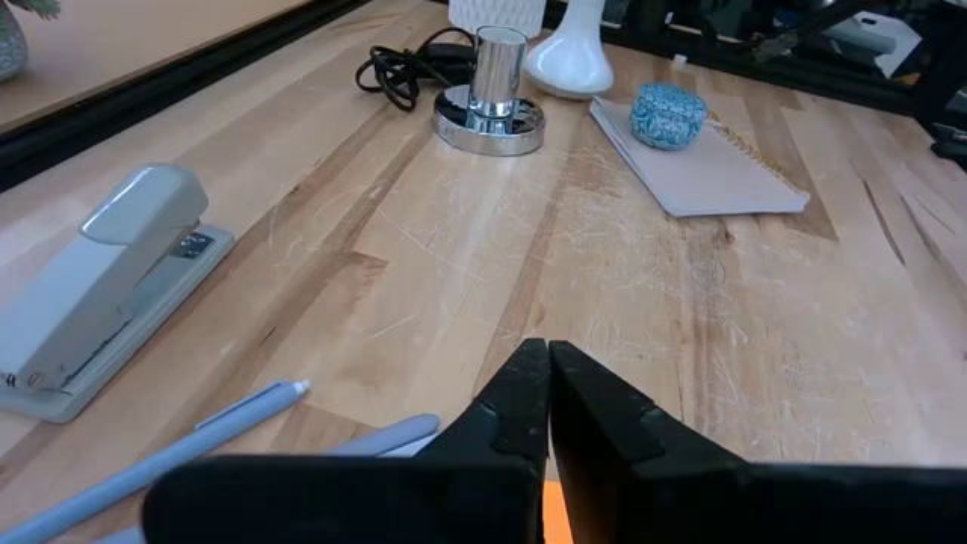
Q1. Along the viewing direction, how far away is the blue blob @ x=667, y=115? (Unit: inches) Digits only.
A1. 15.9

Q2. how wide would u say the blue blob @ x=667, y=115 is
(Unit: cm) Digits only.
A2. 6.1

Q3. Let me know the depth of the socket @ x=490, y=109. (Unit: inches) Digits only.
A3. 15.8

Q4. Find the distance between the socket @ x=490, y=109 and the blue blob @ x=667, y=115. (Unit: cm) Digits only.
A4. 14.6

